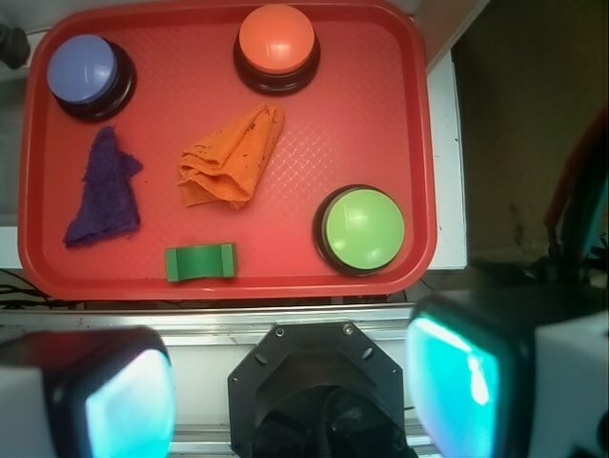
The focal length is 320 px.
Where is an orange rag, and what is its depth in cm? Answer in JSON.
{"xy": [229, 159], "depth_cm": 26.2}
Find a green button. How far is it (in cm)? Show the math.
Location: (361, 229)
Edge pixels: (322, 229), (404, 229)
Apparent span = 404 - 322 = 82 px
Physical span ≈ 7.2 cm
Distance from the camera = focal length × physical span / apparent span = 320 × 7.2 / 82 = 28.1 cm
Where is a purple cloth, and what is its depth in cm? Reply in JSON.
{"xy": [103, 190], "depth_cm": 29.4}
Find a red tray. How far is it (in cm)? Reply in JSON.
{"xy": [420, 143], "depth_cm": 30.6}
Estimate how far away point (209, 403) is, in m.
0.286
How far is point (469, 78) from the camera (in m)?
0.310
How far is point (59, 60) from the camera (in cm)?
28.9
